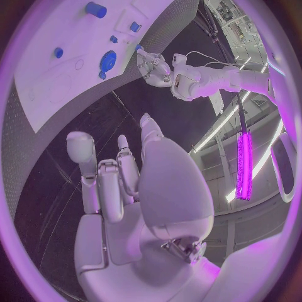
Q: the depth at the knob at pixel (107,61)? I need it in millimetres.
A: 178 mm
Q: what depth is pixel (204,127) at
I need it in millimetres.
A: 990 mm
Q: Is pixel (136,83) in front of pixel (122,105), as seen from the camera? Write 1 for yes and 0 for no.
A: 1
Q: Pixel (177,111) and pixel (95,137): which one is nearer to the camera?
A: pixel (95,137)
